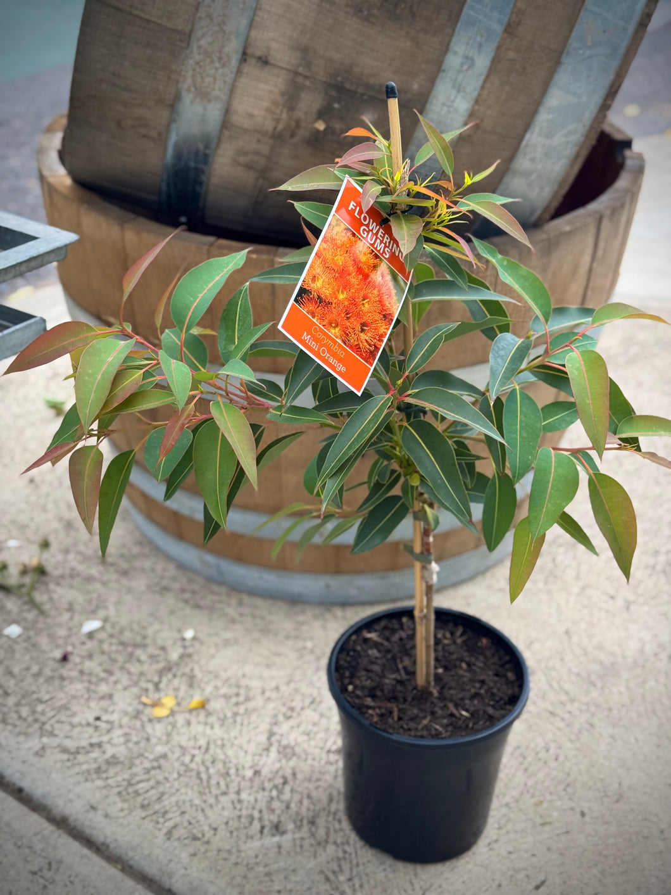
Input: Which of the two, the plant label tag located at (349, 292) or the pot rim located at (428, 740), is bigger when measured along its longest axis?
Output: That would be the pot rim.
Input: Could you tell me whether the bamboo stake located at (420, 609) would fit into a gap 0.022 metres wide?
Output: Yes
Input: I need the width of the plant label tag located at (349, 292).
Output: 0.10 metres, roughly.
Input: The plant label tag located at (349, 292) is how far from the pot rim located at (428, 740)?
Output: Roughly 0.54 metres in a straight line.
